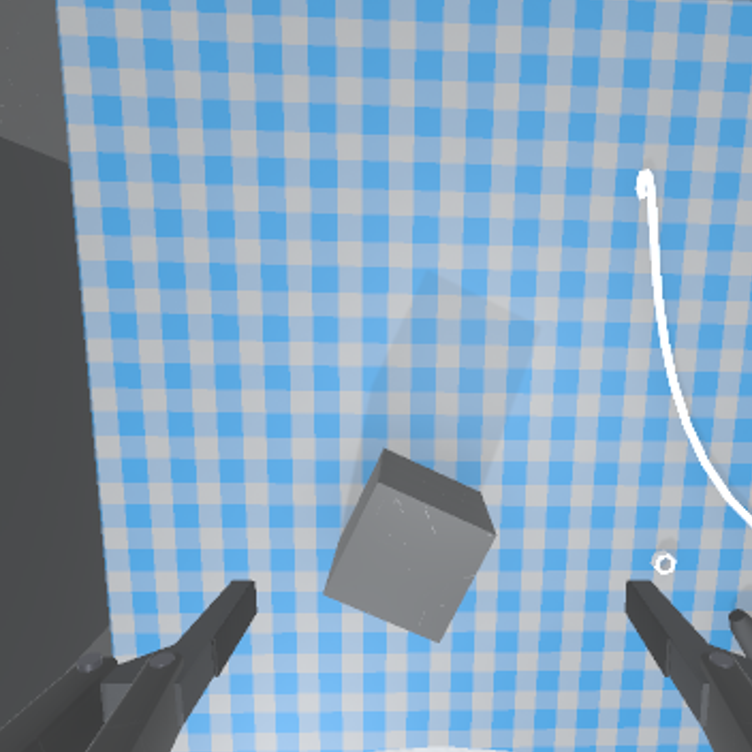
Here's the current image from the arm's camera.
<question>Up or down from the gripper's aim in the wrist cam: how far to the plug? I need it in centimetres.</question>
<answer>Down: 8cm</answer>
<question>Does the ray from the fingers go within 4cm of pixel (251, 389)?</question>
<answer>No</answer>
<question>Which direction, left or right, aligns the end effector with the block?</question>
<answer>Left</answer>
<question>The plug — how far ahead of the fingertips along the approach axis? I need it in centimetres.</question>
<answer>Approximately 11cm</answer>
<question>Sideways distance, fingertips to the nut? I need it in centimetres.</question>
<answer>Right: 11cm</answer>
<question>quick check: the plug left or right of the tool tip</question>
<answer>Right</answer>
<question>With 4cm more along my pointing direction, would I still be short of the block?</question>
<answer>Yes</answer>
